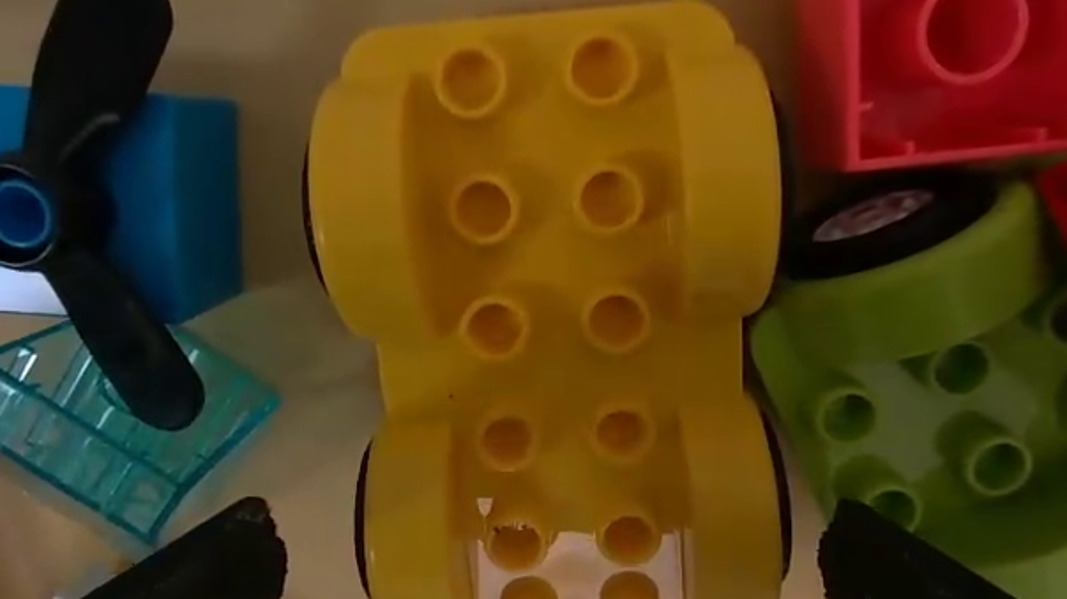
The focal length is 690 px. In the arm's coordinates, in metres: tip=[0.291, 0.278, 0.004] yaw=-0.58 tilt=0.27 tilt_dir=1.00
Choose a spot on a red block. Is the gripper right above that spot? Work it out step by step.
Red block: pixel (972, 36)
Spot straight below the gripper: (548, 519)
Error right in the image: about 0.055 m
Error up in the image: about 0.067 m
Image right, in the arm's axes = (cos(yaw), sin(yaw)) = (cos(-0.58), sin(-0.58)) = (0.836, -0.548)
Image up, in the arm's axes = (-sin(yaw), cos(yaw)) = (0.548, 0.836)
Move = error right * image right + error up * image up = 0.055 * (0.836, -0.548) + 0.067 * (0.548, 0.836) = (0.083, 0.026) m
New position = tip + move = (0.291, 0.278) + (0.083, 0.026) = (0.374, 0.304) m
Distance to move = sqrt(0.083^2 + 0.026^2) = 0.087 m
Lined up (within 0.02 m)? 0.087 >= 0.02, so no
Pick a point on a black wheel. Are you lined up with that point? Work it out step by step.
Black wheel: pixel (892, 221)
Spot straight below the gripper: (548, 519)
Error right in the image: about 0.046 m
Error up in the image: about 0.043 m
Image right, in the arm's axes = (cos(yaw), sin(yaw)) = (cos(-0.58), sin(-0.58)) = (0.836, -0.548)
Image up, in the arm's axes = (-sin(yaw), cos(yaw)) = (0.548, 0.836)
Move = error right * image right + error up * image up = 0.046 * (0.836, -0.548) + 0.043 * (0.548, 0.836) = (0.062, 0.011) m
New position = tip + move = (0.291, 0.278) + (0.062, 0.011) = (0.353, 0.289) m
Distance to move = sqrt(0.062^2 + 0.011^2) = 0.063 m
Lined up (within 0.02 m)? 0.063 >= 0.02, so no
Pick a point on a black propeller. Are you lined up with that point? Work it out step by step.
Black propeller: pixel (98, 195)
Spot straight below the gripper: (548, 519)
Error right in the image: about -0.062 m
Error up in the image: about 0.047 m
Image right, in the arm's axes = (cos(yaw), sin(yaw)) = (cos(-0.58), sin(-0.58)) = (0.836, -0.548)
Image up, in the arm's axes = (-sin(yaw), cos(yaw)) = (0.548, 0.836)
Move = error right * image right + error up * image up = -0.062 * (0.836, -0.548) + 0.047 * (0.548, 0.836) = (-0.026, 0.073) m
New position = tip + move = (0.291, 0.278) + (-0.026, 0.073) = (0.265, 0.351) m
Distance to move = sqrt((-0.026)^2 + 0.073^2) = 0.077 m
Lined up (within 0.02 m)? 0.077 >= 0.02, so no
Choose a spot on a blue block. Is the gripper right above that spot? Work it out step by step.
Blue block: pixel (195, 204)
Spot straight below the gripper: (548, 519)
Error right in the image: about -0.051 m
Error up in the image: about 0.045 m
Image right, in the arm's axes = (cos(yaw), sin(yaw)) = (cos(-0.58), sin(-0.58)) = (0.836, -0.548)
Image up, in the arm's axes = (-sin(yaw), cos(yaw)) = (0.548, 0.836)
Move = error right * image right + error up * image up = -0.051 * (0.836, -0.548) + 0.045 * (0.548, 0.836) = (-0.018, 0.066) m
New position = tip + move = (0.291, 0.278) + (-0.018, 0.066) = (0.273, 0.344) m
Distance to move = sqrt((-0.018)^2 + 0.066^2) = 0.068 m
Lined up (within 0.02 m)? 0.068 >= 0.02, so no
